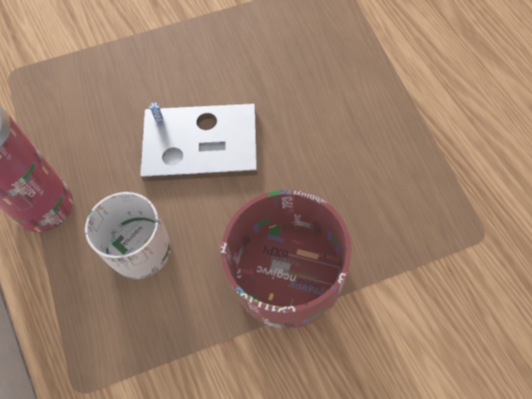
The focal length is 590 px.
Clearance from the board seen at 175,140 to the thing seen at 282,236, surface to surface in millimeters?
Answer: 55
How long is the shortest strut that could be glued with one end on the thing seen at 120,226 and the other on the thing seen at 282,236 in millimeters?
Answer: 55
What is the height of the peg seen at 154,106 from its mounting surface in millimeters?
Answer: 19
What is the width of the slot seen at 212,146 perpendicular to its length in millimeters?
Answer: 10
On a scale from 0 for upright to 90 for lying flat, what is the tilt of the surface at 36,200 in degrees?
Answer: 0
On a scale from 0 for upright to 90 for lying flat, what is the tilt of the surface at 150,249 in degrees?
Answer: 0
